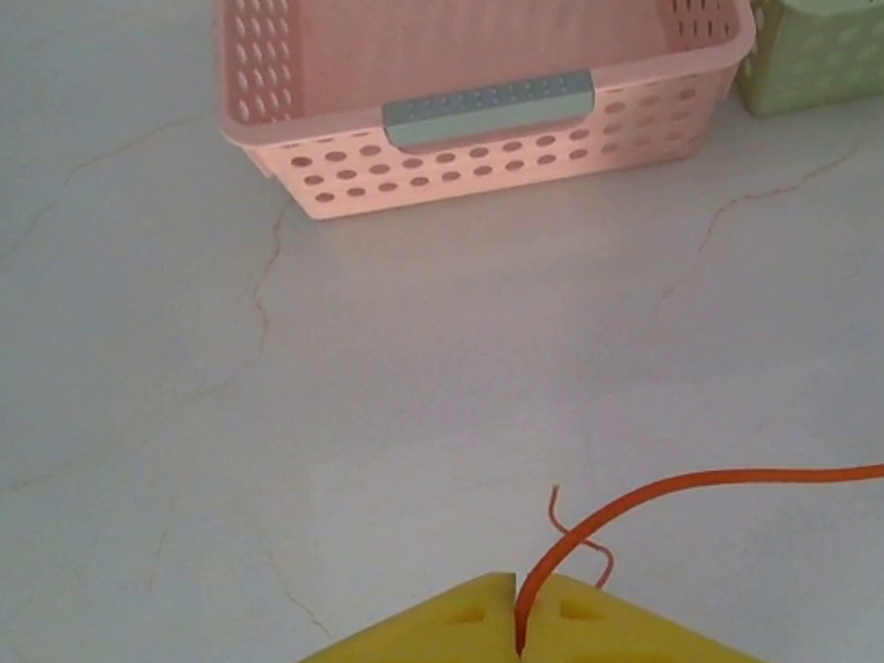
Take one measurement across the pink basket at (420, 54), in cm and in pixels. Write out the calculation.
Physical size ≈ 20.3 cm
Opposite edges: (220, 62), (740, 62)
Size in the image = 740 - 220 = 520 px
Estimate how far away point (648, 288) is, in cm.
32.6
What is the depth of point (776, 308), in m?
0.318
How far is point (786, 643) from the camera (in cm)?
27.3
